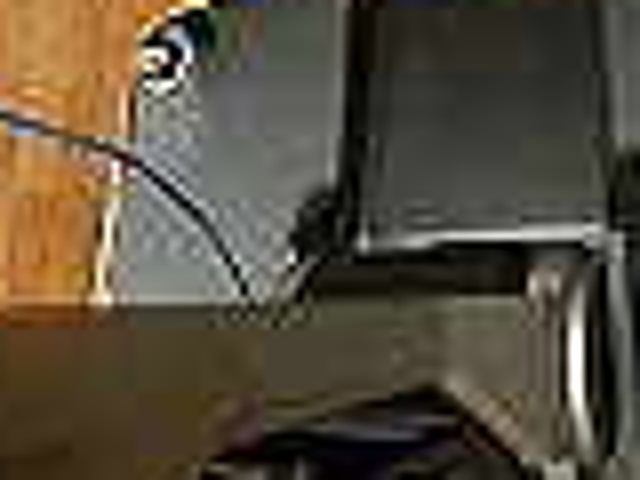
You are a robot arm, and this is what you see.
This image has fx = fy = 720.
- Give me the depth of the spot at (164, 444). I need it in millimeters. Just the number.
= 157
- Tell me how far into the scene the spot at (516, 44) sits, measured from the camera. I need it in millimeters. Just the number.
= 479
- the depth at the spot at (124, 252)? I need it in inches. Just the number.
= 24.4
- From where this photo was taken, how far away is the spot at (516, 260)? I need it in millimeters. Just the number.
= 346
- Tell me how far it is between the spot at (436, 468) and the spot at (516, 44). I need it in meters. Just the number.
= 0.315
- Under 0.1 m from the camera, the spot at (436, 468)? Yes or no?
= No
